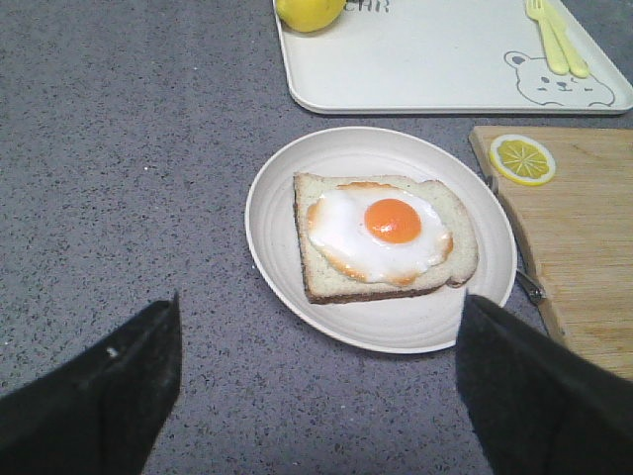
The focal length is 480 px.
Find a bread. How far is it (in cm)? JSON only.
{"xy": [326, 286], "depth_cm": 32.3}
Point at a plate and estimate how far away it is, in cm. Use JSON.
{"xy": [418, 324], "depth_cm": 33.2}
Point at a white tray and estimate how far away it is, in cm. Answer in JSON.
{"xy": [392, 56], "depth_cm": 52.0}
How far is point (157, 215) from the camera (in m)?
0.36
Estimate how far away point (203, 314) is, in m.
0.32
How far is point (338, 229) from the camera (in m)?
0.34
